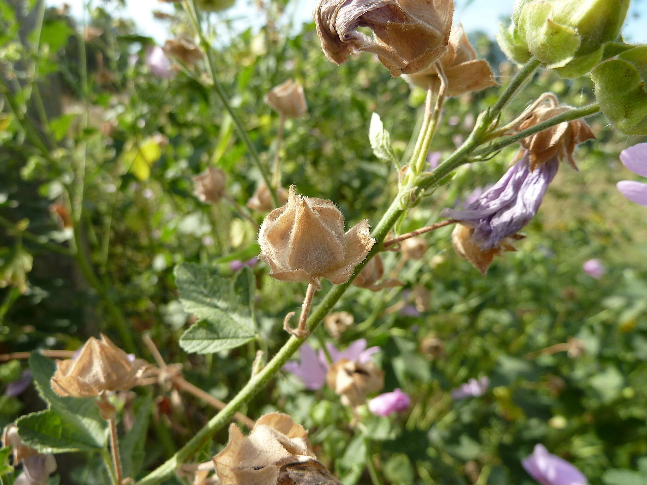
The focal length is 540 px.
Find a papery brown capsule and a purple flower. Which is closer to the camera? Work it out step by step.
Papery brown capsule: pixel (311, 242), depth ≈ 8.5 cm
Purple flower: pixel (506, 203), depth ≈ 10.7 cm
Depths: 8.5 < 10.7
Closer to the camera: papery brown capsule
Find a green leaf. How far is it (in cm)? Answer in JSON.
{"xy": [60, 416], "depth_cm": 12.1}
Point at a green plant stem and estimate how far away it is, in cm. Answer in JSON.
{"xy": [541, 127], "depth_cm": 8.9}
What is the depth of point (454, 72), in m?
0.103
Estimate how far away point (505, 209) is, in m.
0.107
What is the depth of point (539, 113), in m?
0.097
